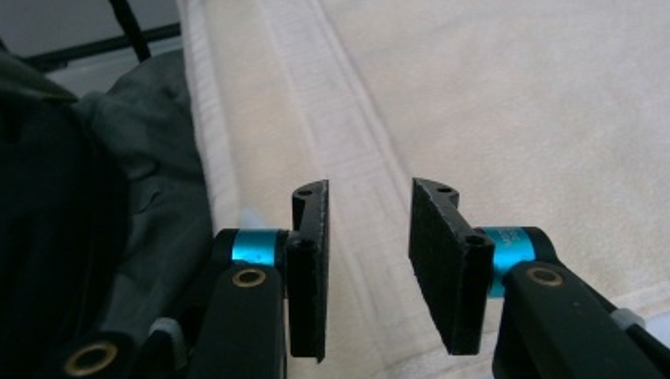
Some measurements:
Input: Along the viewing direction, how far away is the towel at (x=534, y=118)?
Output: Around 22 cm.
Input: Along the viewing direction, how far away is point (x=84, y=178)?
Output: Around 27 cm.
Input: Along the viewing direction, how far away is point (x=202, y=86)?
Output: Around 25 cm.
